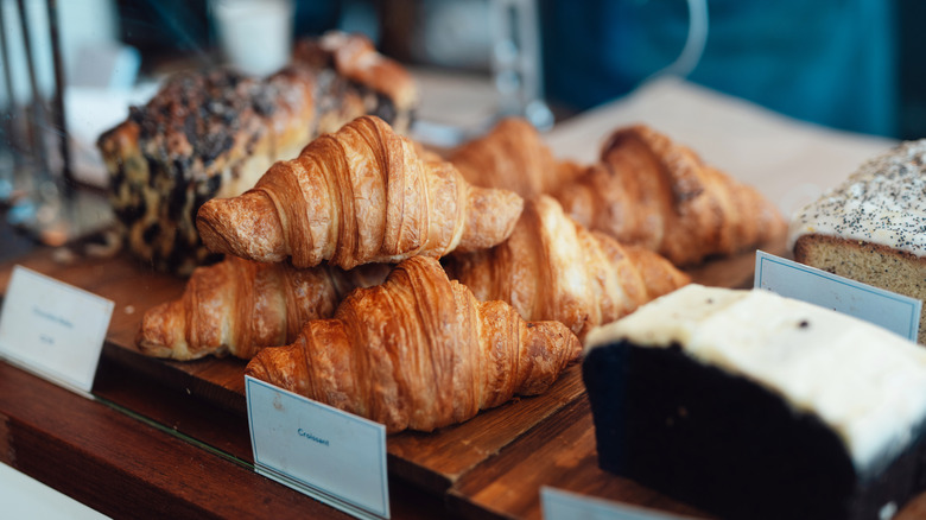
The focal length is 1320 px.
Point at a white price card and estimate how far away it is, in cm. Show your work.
Location: (838, 293)
Edge pixels: (755, 266), (919, 321)
Span in pixels = √((919 - 755)² + (321 - 266)²) = 173 px
Actual span ≈ 8.1 cm
Depth = focal length × actual span / span in pixels = 1320 × 8.1 / 173 = 61.8 cm
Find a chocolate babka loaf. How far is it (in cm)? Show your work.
Location: (230, 141)
Edge pixels: (112, 203), (385, 58)
Span in pixels = √((385 - 112)² + (203 - 58)²) = 309 px
Actual span ≈ 18.3 cm
Depth = focal length × actual span / span in pixels = 1320 × 18.3 / 309 = 78.2 cm
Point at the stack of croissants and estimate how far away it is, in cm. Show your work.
Location: (446, 264)
Edge pixels: (143, 321), (774, 207)
Span in pixels = √((774 - 143)² + (321 - 207)²) = 641 px
Actual span ≈ 32.1 cm
Depth = focal length × actual span / span in pixels = 1320 × 32.1 / 641 = 66.1 cm
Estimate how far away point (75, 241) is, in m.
0.85
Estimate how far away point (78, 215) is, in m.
0.86
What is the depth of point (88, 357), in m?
0.70
